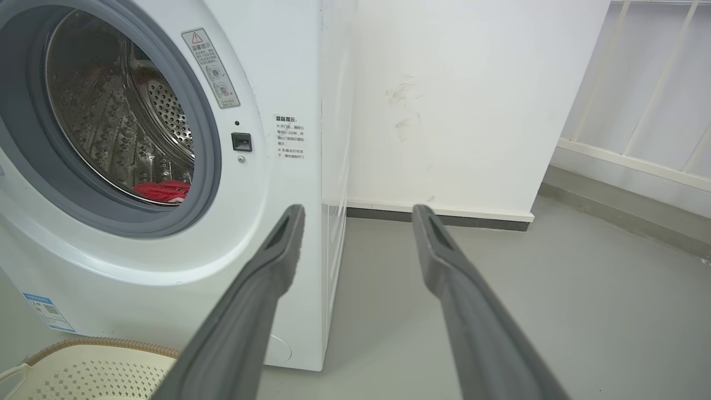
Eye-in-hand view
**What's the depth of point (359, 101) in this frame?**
Close to 85.5 centimeters.

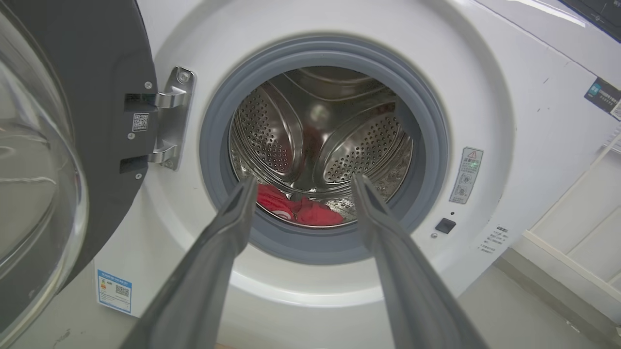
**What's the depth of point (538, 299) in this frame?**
Close to 119.1 centimeters.

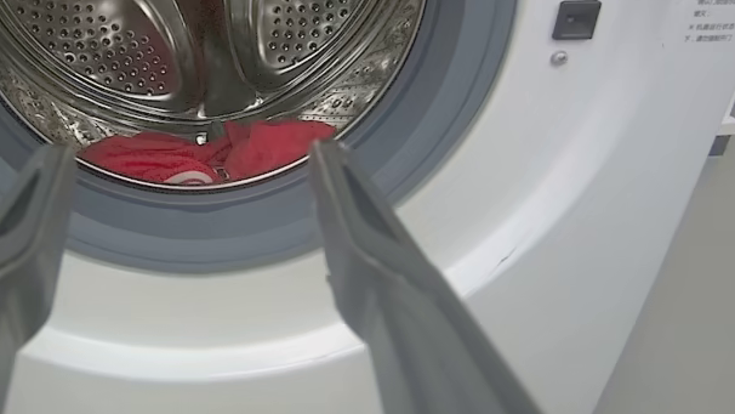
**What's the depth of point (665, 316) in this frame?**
Close to 90.0 centimeters.

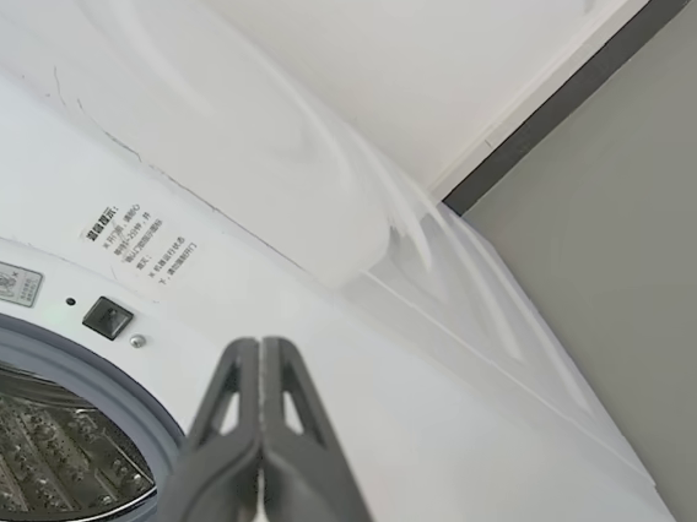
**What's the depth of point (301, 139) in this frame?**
Close to 54.2 centimeters.

